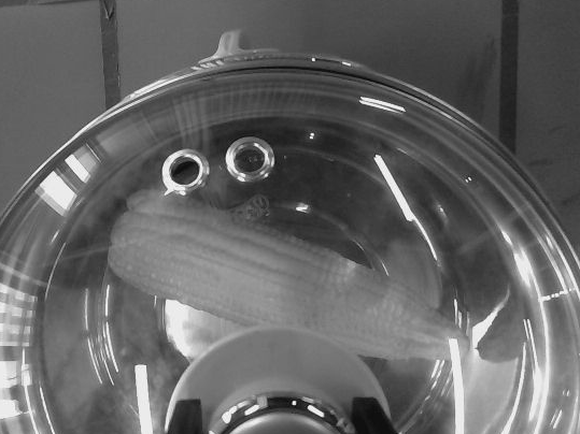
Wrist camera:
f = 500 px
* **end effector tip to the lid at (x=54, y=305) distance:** 0.119 m
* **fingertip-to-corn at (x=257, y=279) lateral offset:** left: 0.003 m
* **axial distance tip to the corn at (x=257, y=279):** 0.069 m
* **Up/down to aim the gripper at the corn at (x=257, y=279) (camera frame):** up
